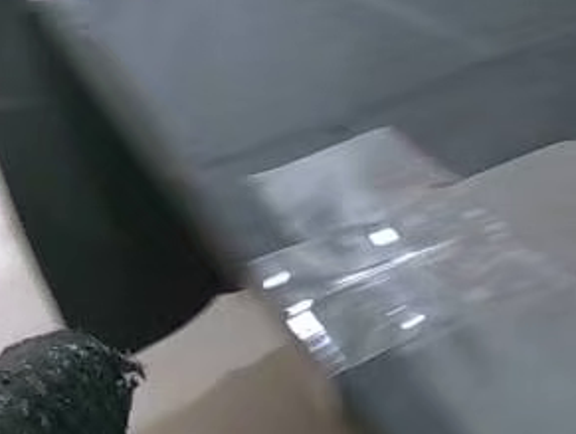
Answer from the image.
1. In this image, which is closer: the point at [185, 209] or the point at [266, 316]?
The point at [266, 316].
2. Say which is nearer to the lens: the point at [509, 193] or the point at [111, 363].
The point at [111, 363].
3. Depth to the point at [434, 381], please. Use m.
0.180 m.
